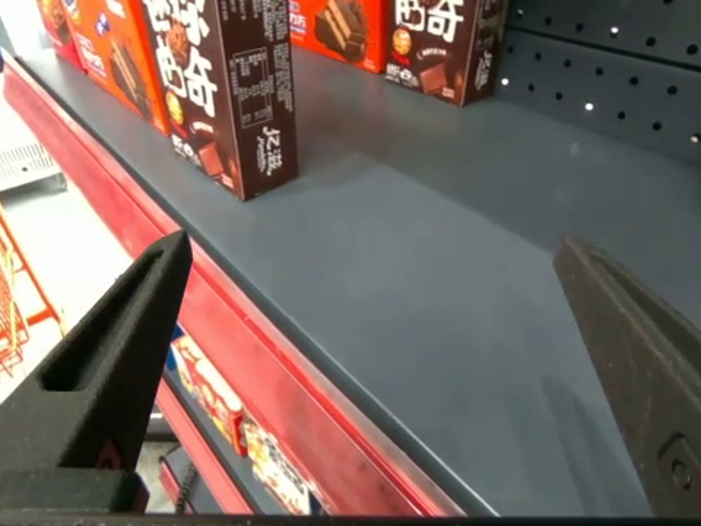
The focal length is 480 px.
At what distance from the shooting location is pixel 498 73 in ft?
1.571

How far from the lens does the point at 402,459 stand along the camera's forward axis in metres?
0.188

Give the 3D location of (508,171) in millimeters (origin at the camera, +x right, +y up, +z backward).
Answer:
(118, 68, -356)

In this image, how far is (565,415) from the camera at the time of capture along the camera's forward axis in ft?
0.685

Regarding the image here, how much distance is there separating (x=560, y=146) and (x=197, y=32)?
0.283m

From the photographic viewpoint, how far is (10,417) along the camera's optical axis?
0.071 meters

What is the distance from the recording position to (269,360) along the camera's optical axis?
23.9 cm

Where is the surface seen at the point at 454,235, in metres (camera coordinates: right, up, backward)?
(0.065, 0.017, -0.300)

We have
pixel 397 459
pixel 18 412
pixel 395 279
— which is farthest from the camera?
pixel 395 279

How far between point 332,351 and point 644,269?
0.190 meters

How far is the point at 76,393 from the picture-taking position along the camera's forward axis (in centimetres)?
7.5

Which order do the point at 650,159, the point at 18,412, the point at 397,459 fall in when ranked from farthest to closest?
the point at 650,159 > the point at 397,459 > the point at 18,412

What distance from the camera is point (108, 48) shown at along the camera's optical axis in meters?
0.414

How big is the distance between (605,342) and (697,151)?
37.3 centimetres

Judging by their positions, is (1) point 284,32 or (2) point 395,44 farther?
(2) point 395,44

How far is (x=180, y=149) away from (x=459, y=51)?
26.5cm

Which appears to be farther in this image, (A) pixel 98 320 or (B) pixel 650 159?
(B) pixel 650 159

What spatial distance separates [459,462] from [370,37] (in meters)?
0.454

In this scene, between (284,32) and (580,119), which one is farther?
(580,119)

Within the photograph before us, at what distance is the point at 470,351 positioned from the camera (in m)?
0.233

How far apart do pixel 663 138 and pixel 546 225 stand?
0.585ft

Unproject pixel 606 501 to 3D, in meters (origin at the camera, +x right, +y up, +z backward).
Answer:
(0.098, -0.092, -0.183)

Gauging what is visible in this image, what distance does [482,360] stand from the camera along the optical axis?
0.751 feet
